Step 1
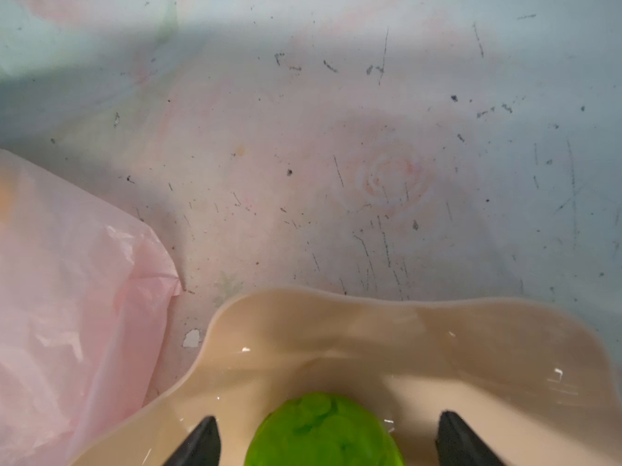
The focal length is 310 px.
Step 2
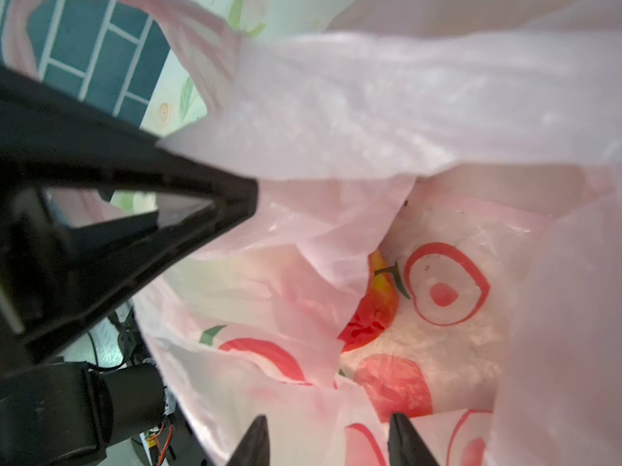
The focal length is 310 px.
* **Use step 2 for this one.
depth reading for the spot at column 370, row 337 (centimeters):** 19.9
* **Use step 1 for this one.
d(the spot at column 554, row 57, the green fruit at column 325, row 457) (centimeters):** 20.6
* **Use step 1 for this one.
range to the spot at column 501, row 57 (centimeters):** 16.6
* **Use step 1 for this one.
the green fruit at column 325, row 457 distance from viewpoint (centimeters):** 10.3
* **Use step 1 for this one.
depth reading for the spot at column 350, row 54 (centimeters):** 18.2
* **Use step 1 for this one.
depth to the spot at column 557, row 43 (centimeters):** 16.1
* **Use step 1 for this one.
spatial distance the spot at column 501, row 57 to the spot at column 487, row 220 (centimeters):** 8.1
